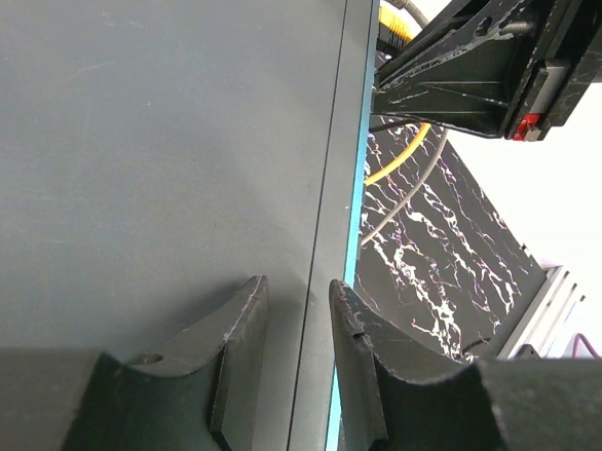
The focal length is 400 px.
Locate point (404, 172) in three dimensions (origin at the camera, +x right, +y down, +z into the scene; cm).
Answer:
(17.0, -8.8, 66.1)

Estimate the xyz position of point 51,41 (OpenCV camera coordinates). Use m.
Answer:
(-0.089, -0.066, 0.144)

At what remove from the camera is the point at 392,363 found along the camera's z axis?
0.072 m

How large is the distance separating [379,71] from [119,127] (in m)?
0.150

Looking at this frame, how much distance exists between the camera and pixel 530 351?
0.668m

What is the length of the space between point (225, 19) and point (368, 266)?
442 mm

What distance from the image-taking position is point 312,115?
0.186 metres

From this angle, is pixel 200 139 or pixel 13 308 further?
pixel 200 139

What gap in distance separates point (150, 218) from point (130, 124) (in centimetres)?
3.6

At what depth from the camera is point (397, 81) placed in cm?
21.2

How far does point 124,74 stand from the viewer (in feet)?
0.500

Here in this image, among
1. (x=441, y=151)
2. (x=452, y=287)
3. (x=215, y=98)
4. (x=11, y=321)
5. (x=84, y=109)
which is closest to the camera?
(x=11, y=321)

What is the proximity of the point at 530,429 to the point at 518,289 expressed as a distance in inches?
30.80

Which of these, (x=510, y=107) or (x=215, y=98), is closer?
(x=215, y=98)

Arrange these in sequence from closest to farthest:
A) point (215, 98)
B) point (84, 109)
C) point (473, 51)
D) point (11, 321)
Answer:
point (11, 321) → point (84, 109) → point (215, 98) → point (473, 51)

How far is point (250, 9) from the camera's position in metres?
0.187

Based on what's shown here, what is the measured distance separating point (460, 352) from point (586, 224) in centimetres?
35.1

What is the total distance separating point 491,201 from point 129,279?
73.9 cm

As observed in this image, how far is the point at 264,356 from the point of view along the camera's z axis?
0.149 metres

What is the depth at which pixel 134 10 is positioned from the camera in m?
0.161

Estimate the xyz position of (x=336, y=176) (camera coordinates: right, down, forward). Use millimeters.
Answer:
(16, -22, 183)

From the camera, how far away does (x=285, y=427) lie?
0.145 m

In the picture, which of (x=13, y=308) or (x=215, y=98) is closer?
(x=13, y=308)
